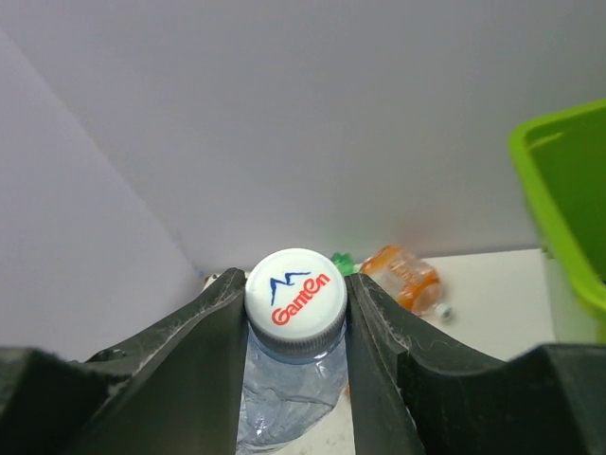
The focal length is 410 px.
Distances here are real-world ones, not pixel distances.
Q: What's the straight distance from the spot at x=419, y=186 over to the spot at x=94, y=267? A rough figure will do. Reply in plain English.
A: The 3D distance between the spot at x=419, y=186 and the spot at x=94, y=267 comes to 707 millimetres.
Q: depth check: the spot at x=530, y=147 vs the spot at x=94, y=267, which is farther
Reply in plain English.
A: Between the spot at x=530, y=147 and the spot at x=94, y=267, the more distant from the lens is the spot at x=94, y=267.
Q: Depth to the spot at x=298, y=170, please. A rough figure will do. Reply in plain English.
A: From the look of it, the spot at x=298, y=170 is 845 millimetres from the camera.
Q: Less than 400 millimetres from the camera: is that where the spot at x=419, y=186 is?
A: No
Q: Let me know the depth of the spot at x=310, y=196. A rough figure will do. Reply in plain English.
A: Measured from the camera, the spot at x=310, y=196 is 884 millimetres away.
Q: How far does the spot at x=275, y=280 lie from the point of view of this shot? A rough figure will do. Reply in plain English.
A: The picture puts the spot at x=275, y=280 at a depth of 125 millimetres.
